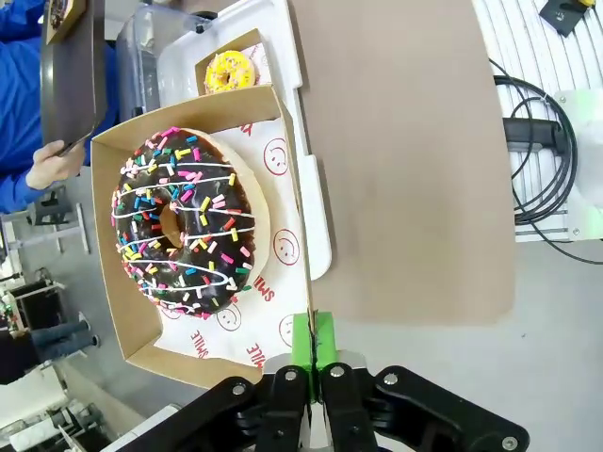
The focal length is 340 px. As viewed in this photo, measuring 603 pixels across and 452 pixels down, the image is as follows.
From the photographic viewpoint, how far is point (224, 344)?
204mm

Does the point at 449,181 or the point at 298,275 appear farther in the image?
the point at 449,181

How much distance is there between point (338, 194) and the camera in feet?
1.57

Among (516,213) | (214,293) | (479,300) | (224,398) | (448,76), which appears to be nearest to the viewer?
(224,398)

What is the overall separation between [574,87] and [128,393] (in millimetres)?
4159

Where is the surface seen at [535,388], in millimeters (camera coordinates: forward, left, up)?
(1025, -930, -627)

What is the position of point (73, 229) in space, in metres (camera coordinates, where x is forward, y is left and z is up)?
(2.716, 2.143, 0.015)

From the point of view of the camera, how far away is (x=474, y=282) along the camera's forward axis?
0.41 meters

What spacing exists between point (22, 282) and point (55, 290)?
80.8cm

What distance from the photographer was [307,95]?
467mm

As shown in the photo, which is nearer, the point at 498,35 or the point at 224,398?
the point at 224,398

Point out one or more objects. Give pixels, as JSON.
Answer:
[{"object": "cardboard tray", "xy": [283, 122]}]

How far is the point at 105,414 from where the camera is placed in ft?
12.93

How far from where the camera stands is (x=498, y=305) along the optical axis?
1.309 feet

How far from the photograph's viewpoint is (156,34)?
1.411 feet

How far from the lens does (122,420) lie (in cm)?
354.9

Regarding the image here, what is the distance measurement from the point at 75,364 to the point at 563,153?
18.764ft

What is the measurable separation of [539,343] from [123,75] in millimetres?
1429
